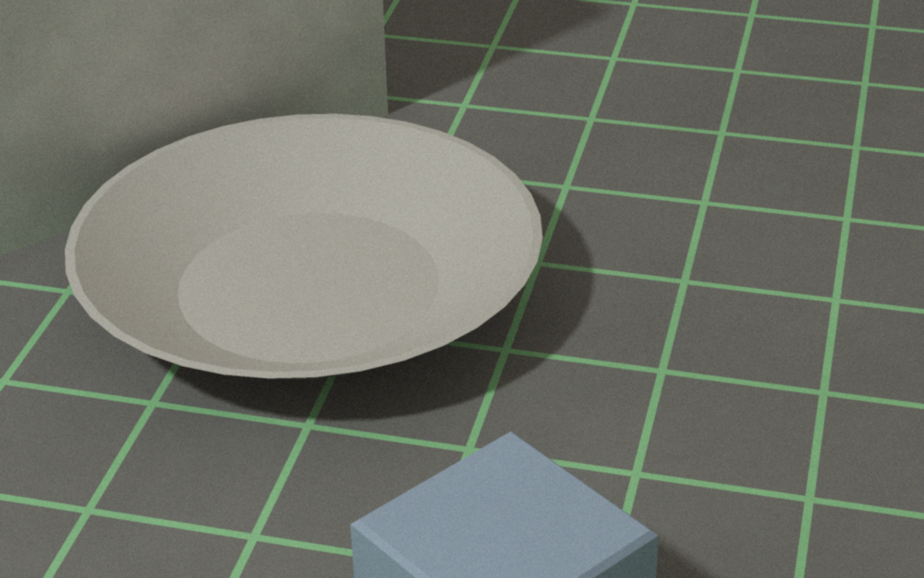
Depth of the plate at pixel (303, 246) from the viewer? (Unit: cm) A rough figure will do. The plate at pixel (303, 246) sits about 61 centimetres away.
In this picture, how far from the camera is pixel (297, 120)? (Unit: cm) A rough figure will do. Pixel (297, 120) sits about 64 centimetres away.
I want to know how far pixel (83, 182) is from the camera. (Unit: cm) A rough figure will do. That's 62 centimetres.
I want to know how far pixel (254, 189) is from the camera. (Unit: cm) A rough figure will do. 63 centimetres or so.
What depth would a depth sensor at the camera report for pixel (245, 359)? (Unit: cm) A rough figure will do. Depth: 56 centimetres.
